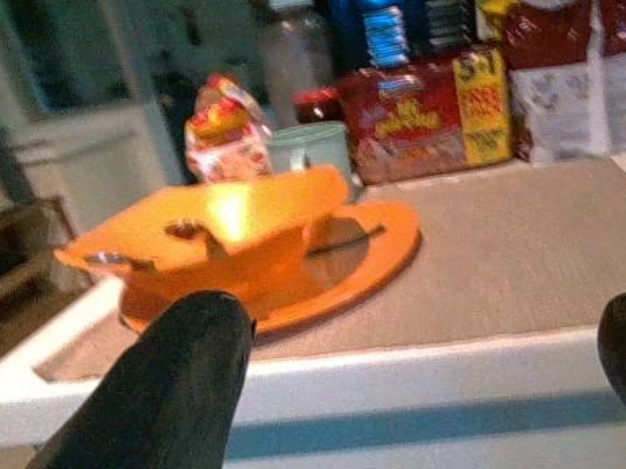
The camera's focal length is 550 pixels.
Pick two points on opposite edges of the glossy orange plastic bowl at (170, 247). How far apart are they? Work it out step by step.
Real size ≈ 14.8 cm
Endpoints: (64, 262), (315, 227)
Size in pixels = √((315 - 64)² + (262 - 227)²) = 253 px
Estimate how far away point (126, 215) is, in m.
0.412
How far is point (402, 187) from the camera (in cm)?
58.0
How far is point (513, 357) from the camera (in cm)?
27.2
